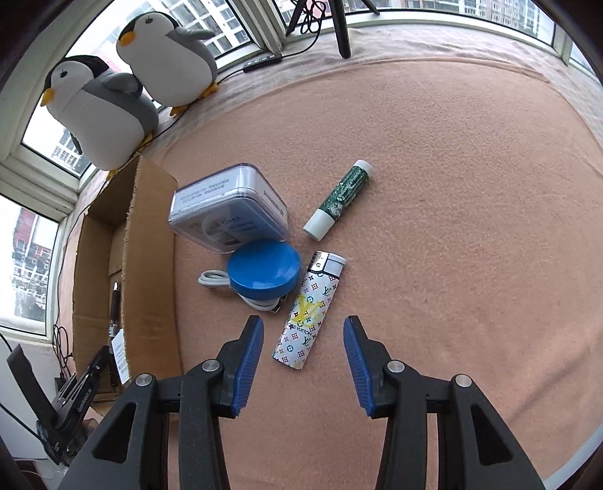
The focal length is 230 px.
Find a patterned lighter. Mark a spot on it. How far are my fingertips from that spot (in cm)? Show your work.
Where the fingertips would meet: pixel (304, 325), depth ≈ 12.9 cm
Patterned lighter: pixel (311, 313), depth ≈ 14.9 cm
Forward = object depth - fingertip depth = 14.9 - 12.9 = 2.0 cm
Right of the fingertips ≈ 0.4 cm
Down from the fingertips ≈ -0.3 cm
Total distance = √(forward² + right² + down²) = √(2.0² + 0.4² + (-0.3)²) = 2.1 cm
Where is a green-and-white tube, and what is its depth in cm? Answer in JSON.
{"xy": [341, 198], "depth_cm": 15.9}
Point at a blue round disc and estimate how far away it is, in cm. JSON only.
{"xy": [263, 269], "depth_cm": 15.0}
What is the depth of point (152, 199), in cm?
18.6
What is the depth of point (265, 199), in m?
0.136
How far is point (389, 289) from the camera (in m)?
0.148
